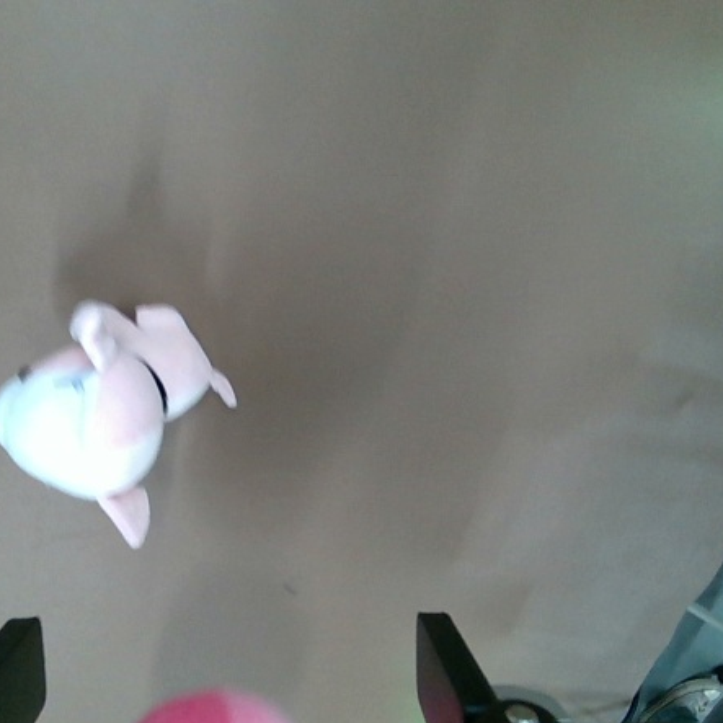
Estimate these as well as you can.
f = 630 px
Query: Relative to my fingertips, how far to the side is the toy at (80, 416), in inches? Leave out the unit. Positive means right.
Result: -4.2
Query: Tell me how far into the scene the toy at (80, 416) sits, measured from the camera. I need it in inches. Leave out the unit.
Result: 15.5
